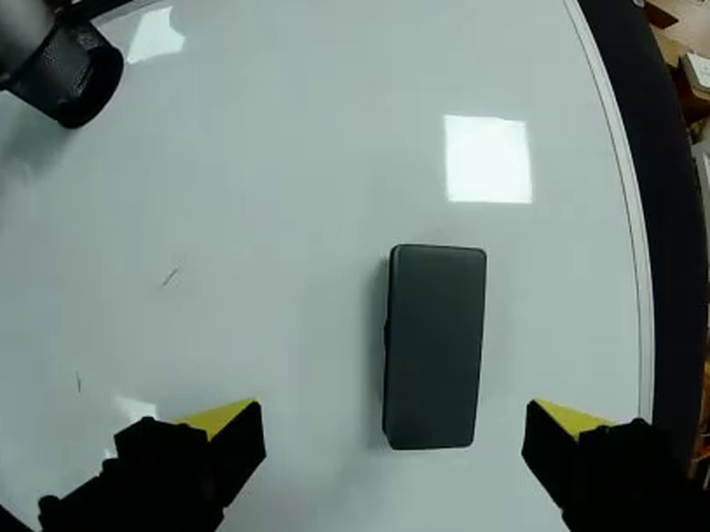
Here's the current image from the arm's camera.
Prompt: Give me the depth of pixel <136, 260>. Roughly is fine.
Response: Approximately 9 inches

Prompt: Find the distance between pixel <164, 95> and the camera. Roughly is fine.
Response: Approximately 9 inches

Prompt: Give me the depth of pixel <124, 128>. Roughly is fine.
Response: Approximately 9 inches

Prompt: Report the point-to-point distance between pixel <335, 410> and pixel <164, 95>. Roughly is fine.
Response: Approximately 10 inches

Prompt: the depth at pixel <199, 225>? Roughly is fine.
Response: Approximately 9 inches

